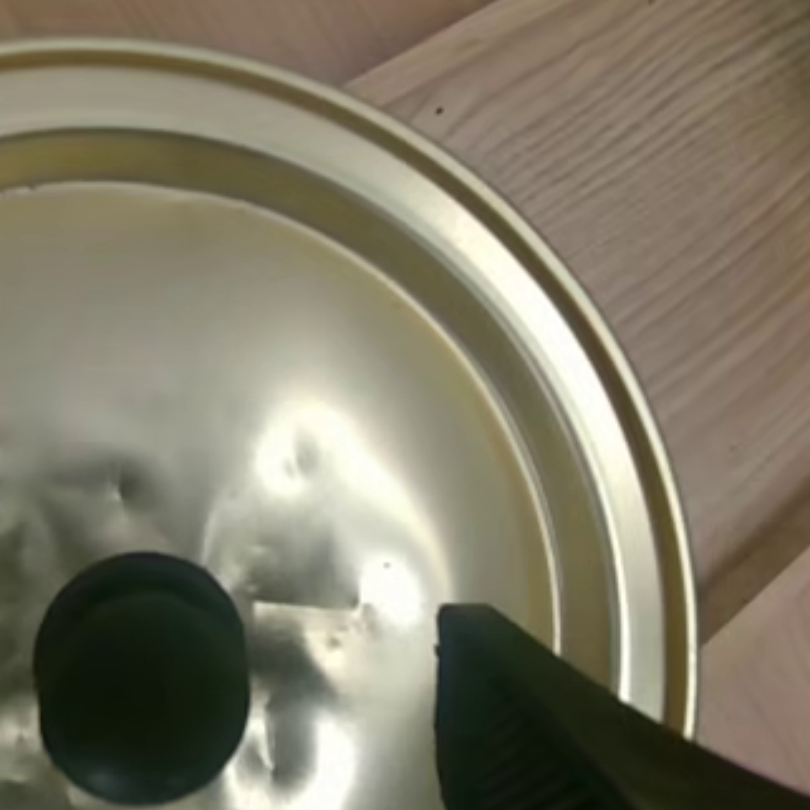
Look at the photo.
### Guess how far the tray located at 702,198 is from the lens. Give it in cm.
I'd estimate 25.8 centimeters.

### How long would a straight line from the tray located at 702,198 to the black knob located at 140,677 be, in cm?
Around 21.1 centimeters, point to point.

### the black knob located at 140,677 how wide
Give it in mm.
About 26 millimeters across.

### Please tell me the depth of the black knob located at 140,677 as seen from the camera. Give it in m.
0.117 meters.

